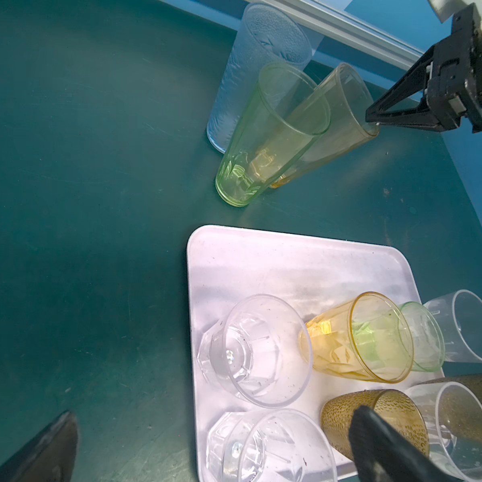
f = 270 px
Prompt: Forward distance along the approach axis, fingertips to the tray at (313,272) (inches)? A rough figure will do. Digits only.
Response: 10

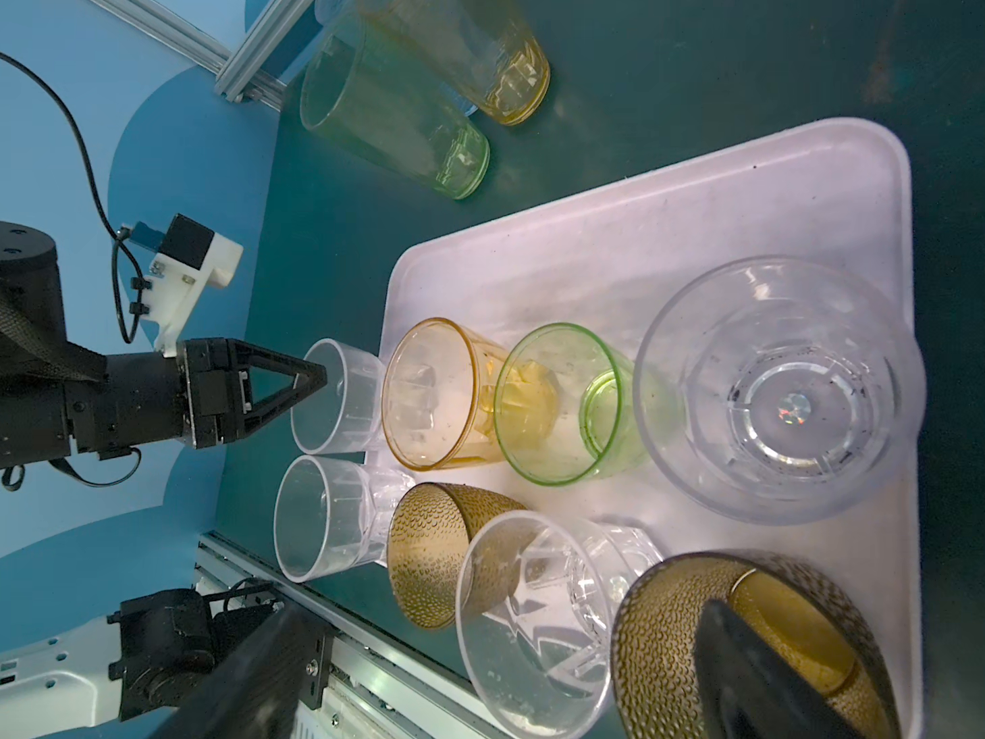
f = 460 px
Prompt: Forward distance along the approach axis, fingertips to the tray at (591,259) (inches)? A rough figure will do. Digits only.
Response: 10

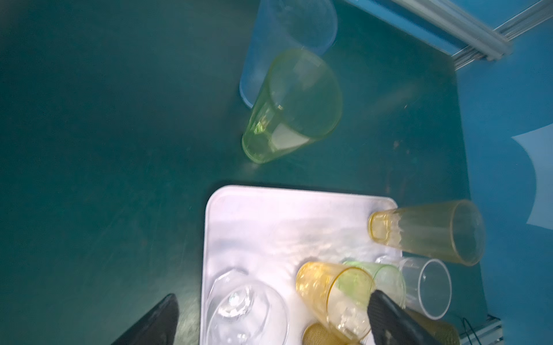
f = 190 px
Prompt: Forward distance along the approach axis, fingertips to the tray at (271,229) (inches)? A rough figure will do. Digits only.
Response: 7

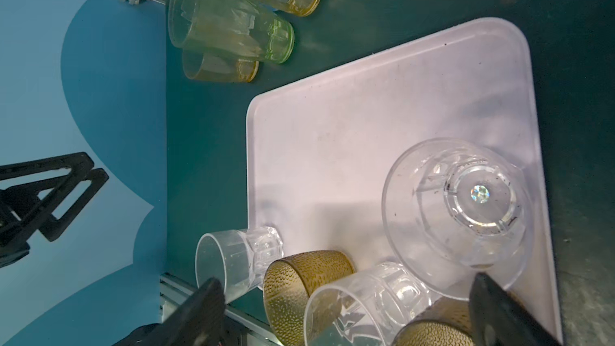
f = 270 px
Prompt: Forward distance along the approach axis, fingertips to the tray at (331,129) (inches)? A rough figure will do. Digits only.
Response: 9

